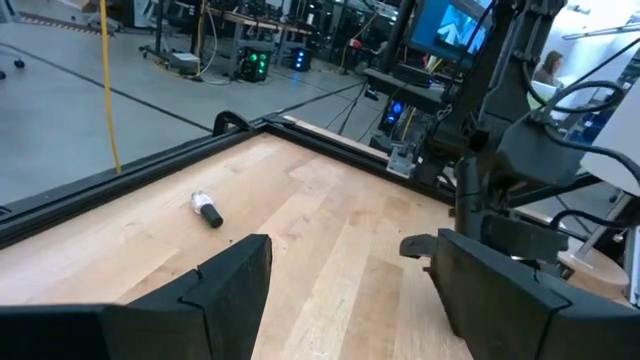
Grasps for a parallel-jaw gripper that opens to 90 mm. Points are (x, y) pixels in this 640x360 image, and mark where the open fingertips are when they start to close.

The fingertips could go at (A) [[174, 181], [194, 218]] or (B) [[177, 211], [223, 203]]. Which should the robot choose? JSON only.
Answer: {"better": "B", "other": "slips"}

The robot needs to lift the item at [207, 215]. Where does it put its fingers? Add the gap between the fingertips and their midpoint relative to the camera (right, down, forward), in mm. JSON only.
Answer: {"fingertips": [[189, 214], [219, 208]], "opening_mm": 40, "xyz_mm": [-145, 35, 399]}

